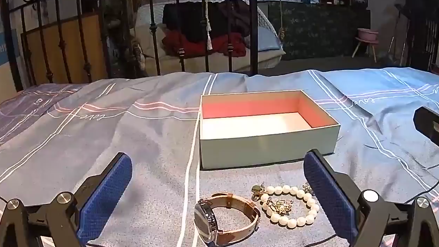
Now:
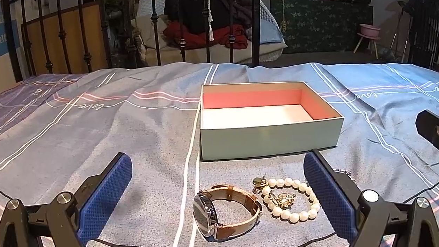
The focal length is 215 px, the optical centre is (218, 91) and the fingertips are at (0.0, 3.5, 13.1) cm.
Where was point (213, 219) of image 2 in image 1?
[214, 226]
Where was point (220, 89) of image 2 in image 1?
[219, 98]
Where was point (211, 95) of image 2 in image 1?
[210, 105]
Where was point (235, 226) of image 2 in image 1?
[234, 232]
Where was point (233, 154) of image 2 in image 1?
[232, 163]
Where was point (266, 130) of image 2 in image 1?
[264, 139]
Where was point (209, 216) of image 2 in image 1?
[209, 223]
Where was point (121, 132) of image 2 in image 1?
[122, 143]
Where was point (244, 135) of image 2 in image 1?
[243, 144]
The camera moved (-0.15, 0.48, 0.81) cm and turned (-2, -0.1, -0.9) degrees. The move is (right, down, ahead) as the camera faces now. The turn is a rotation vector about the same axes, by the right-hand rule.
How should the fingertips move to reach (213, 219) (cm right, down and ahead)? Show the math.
Match in image 1: (214, 226)
Lens distortion: too large to triangulate
Depth ≈ 15.2 cm
Right of the camera ≈ -0.4 cm
Down from the camera ≈ 10.4 cm
From the fingertips = (right, down, depth) − fingertips = (-0.4, 10.4, 15.2) − (0.0, 3.5, 13.1) = (-0.4, 6.9, 2.1) cm
Between the fingers? no
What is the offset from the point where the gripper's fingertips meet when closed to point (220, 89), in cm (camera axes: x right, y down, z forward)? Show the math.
Match in image 1: (219, 98)
Lens distortion: small
With the camera's turn undone = (219, 98) rotated by (2, 0.1, 0.9) degrees = (219, 91)
Shift in y = 91 − 89 = 2 px, too small to triangulate
Depth ≈ 38.7 cm
Right of the camera = (x − centre x) × depth ÷ focal length = (220 − 218) × 38.7 ÷ 215 = 0.4 cm
Down from the camera = (y − centre y) × depth ÷ focal length = (89 − 91) × 38.7 ÷ 215 = -0.4 cm
From the fingertips = (right, down, depth) − fingertips = (0.4, -0.4, 38.7) − (0.0, 3.5, 13.1) = (0.4, -3.9, 25.6) cm
Between the fingers? no
